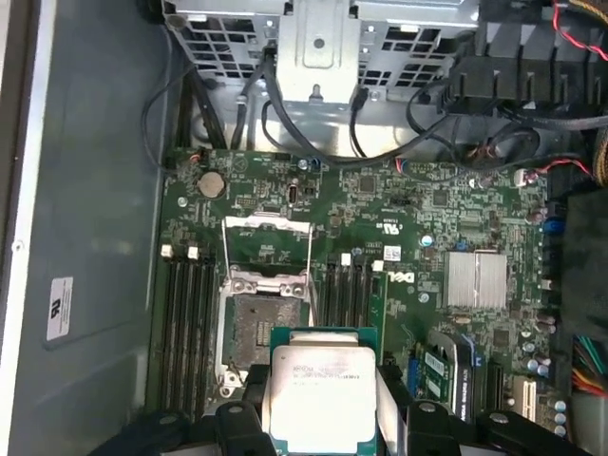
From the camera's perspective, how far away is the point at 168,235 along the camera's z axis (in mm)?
300

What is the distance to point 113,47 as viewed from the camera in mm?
219

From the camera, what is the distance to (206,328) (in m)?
0.29

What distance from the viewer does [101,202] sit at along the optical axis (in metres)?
0.22

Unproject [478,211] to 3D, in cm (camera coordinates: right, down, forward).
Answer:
(13.9, -1.6, 29.6)

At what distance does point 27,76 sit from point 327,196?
7.90 inches

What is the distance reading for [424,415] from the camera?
0.345 ft

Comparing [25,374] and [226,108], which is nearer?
[25,374]

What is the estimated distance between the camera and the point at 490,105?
238mm

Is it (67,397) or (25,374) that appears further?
(67,397)

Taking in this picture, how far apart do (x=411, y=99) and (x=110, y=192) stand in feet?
0.74

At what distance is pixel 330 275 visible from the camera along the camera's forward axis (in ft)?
0.95

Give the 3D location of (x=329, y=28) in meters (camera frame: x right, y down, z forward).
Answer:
(0.016, -0.121, 0.223)

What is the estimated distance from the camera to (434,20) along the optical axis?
0.23 meters

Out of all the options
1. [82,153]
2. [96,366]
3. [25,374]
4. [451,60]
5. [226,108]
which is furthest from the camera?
[226,108]

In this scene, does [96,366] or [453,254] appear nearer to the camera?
[96,366]

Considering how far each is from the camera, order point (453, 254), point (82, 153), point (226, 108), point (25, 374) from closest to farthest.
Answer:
point (25, 374) → point (82, 153) → point (453, 254) → point (226, 108)

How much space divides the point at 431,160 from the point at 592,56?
11.8cm

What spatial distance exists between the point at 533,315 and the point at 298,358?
0.742ft

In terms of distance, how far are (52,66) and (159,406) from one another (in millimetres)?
245

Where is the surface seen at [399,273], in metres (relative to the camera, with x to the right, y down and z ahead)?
(0.076, 0.032, 0.294)

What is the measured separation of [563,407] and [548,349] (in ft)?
0.14

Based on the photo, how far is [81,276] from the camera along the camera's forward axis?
0.671 ft
